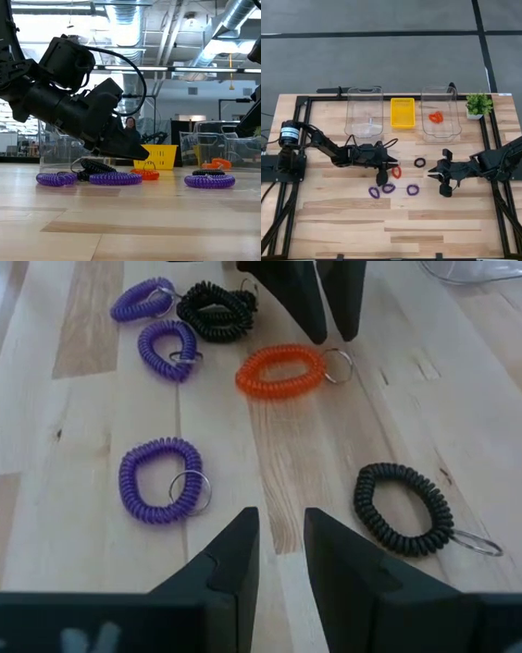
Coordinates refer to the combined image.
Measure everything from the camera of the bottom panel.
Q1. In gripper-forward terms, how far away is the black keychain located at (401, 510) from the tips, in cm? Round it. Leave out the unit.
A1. 7

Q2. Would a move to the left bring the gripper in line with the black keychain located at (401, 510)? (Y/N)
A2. N

